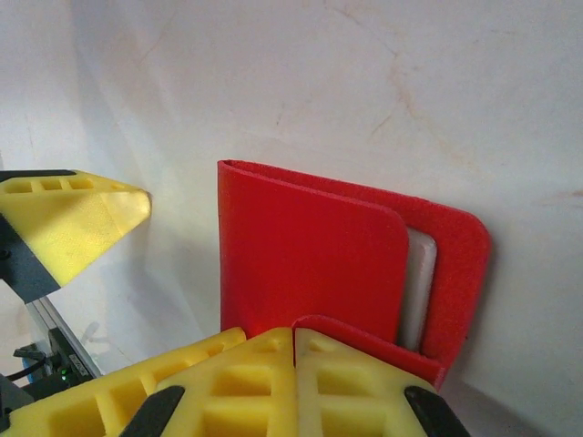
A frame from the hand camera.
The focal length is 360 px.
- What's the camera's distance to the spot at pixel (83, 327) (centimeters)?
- About 33.7 centimeters.
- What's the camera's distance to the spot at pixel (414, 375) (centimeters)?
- Somewhere near 6.9 centimeters.
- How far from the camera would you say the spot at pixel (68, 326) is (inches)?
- Roughly 15.7 inches.
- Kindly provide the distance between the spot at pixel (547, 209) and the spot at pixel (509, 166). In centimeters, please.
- Looks like 1.0 centimeters.
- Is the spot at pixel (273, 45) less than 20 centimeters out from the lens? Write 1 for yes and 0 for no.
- 1
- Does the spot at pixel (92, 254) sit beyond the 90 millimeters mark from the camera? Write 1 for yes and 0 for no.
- 1
